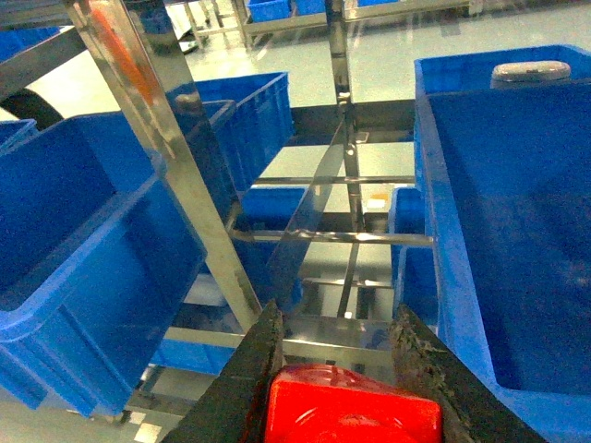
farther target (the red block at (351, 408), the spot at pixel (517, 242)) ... The spot at pixel (517, 242)
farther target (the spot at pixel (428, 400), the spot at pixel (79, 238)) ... The spot at pixel (79, 238)
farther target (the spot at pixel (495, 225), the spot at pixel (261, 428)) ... The spot at pixel (495, 225)
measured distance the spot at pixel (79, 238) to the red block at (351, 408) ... 0.729 m
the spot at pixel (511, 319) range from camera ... 0.392 m
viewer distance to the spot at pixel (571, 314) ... 0.388 m
